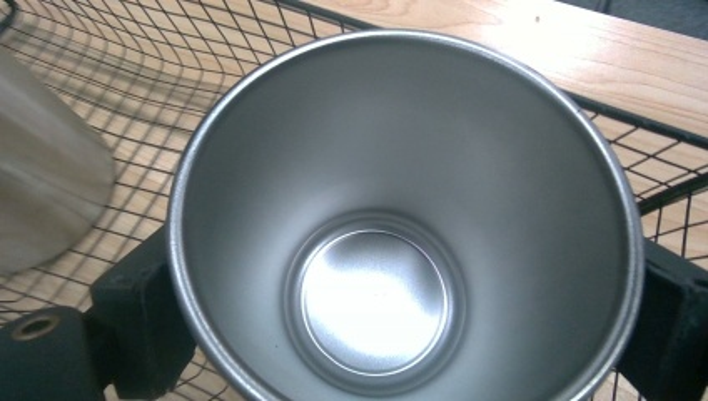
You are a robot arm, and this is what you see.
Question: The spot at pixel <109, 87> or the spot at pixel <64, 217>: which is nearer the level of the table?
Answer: The spot at pixel <109, 87>

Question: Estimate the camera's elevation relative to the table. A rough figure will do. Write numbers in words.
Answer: Seven inches

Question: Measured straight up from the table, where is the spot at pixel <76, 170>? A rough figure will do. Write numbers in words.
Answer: One inch

